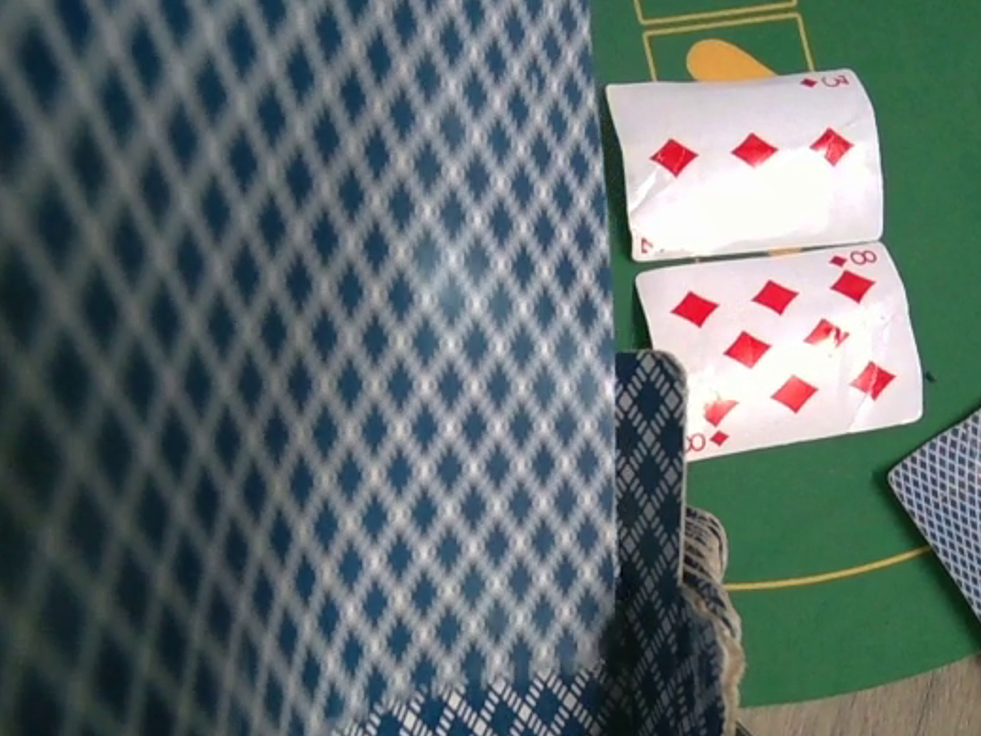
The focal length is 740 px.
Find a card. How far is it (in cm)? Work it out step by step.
Location: (793, 346)
Opposite edges: (766, 257), (798, 439)
Apparent size = √((798 - 766)² + (439 - 257)²) = 185 px
Actual size ≈ 5.8 cm
Depth = focal length · actual size / apparent size = 740 · 5.8 / 185 = 23.2 cm
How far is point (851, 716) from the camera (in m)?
0.227
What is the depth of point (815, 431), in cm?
23.0
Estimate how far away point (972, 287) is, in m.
0.242
